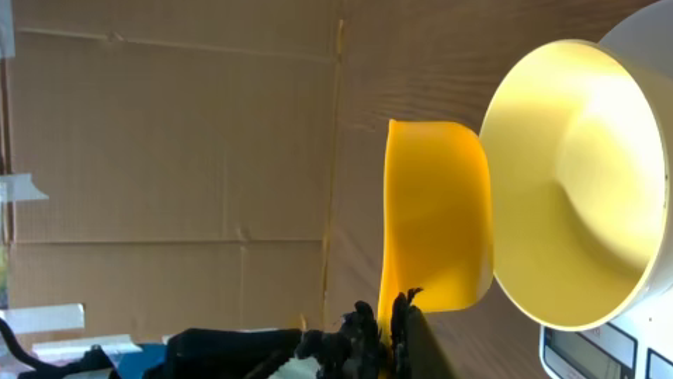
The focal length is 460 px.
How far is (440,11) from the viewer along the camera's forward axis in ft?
1.570

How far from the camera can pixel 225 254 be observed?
0.948 m

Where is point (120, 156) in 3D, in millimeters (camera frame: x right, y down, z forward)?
(-402, -62, 880)

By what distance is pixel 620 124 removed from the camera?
0.192 m

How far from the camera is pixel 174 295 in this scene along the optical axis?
94.5 centimetres

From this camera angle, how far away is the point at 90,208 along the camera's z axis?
2.909 feet

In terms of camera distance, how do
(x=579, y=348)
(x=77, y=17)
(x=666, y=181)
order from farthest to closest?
(x=77, y=17) > (x=579, y=348) > (x=666, y=181)

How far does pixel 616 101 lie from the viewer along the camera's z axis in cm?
19.1

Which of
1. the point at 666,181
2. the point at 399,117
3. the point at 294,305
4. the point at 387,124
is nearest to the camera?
the point at 666,181

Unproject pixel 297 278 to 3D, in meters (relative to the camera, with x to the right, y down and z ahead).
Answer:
(-0.082, 0.190, 0.989)

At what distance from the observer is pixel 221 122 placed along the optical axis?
902 millimetres

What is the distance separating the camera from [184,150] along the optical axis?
899mm

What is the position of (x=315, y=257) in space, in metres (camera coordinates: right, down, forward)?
(-0.043, 0.146, 0.990)

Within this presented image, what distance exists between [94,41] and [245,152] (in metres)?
0.326

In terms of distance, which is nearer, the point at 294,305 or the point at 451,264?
the point at 451,264

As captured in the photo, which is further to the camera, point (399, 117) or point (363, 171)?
point (363, 171)

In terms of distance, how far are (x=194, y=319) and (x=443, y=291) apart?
94.0 cm

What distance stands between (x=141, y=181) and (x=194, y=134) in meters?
0.135

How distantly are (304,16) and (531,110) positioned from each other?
758 mm

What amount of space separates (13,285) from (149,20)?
21.78 inches

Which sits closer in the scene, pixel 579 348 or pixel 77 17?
pixel 579 348

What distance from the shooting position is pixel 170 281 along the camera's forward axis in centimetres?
93.7

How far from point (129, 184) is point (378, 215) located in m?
0.507
